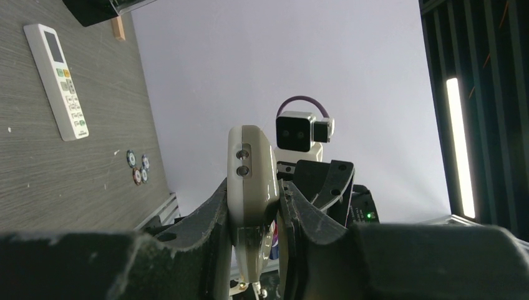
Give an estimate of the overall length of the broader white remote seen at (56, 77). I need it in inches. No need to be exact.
Approximately 6 in

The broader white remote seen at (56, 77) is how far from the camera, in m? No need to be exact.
Approximately 0.35 m

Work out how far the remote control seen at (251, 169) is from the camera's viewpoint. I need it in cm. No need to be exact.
Approximately 11 cm

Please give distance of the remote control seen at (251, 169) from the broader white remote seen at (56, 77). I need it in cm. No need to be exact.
Approximately 37 cm

